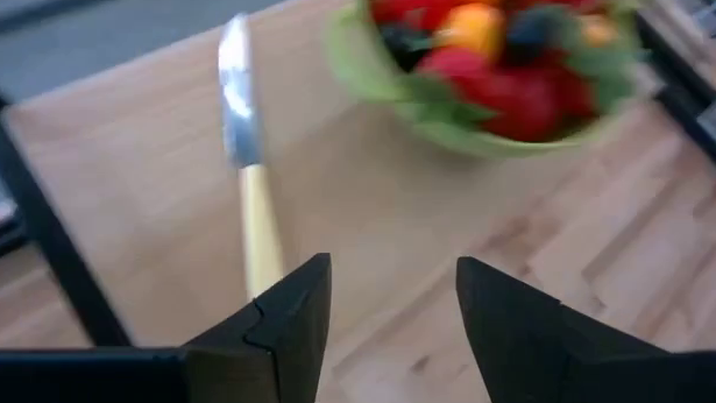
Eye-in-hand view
the surface at (445, 303) camera distance = 14 inches.
Euclidean the surface at (445, 303)–the surface at (667, 65) = 19 inches.
real distance the surface at (19, 360) to the surface at (309, 188) = 7 inches.
viewer distance to the surface at (309, 188) = 9 inches.
